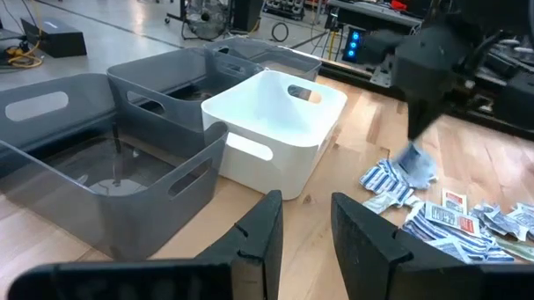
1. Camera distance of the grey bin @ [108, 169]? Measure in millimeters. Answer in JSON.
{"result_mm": 342}
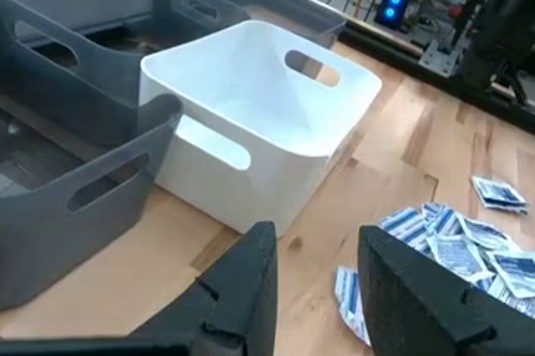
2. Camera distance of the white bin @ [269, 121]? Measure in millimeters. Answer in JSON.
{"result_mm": 478}
